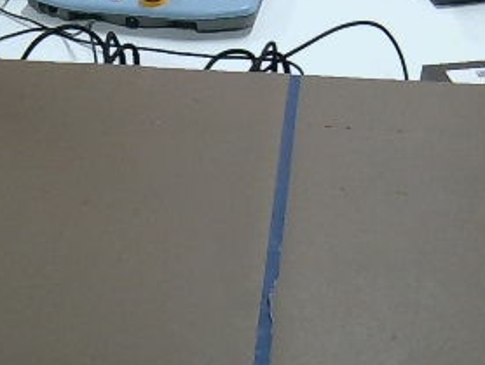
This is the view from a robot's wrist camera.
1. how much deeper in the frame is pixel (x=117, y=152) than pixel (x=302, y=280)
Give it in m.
0.102 metres
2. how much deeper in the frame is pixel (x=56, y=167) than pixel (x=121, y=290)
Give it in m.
0.100 metres
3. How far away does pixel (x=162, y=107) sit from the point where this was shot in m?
0.696 metres
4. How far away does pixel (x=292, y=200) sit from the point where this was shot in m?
0.606 metres
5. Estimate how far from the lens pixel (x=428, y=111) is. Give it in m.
0.696 metres
